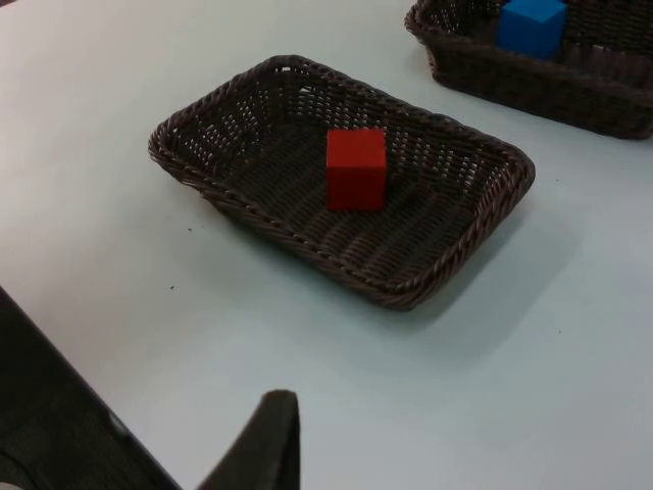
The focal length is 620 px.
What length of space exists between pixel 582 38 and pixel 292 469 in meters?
0.729

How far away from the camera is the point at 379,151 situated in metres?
0.511

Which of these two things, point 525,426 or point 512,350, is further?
point 512,350

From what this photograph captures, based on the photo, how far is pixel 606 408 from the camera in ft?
1.376

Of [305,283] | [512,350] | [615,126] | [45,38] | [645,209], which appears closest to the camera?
[512,350]

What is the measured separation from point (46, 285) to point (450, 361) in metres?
0.329

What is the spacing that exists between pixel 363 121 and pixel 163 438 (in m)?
0.331

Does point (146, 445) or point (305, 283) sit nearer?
point (146, 445)

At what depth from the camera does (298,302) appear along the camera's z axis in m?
0.490

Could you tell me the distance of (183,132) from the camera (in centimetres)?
55.5

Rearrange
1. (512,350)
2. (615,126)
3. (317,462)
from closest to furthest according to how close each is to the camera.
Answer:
(317,462), (512,350), (615,126)

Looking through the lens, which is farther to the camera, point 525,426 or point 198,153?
point 198,153

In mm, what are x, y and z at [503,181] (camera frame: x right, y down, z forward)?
(142, -65, 499)

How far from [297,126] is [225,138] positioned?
77 millimetres

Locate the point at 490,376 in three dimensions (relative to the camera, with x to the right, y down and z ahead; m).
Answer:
(0.116, 0.080, 0.440)

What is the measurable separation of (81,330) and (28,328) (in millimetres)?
47

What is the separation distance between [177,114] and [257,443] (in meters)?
0.504

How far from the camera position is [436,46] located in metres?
0.626

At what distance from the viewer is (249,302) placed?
492mm

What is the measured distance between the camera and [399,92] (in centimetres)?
67.3

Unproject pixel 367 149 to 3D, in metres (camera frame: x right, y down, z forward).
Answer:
(0.035, -0.093, 0.513)

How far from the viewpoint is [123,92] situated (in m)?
0.696

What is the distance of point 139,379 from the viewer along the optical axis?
0.451 metres
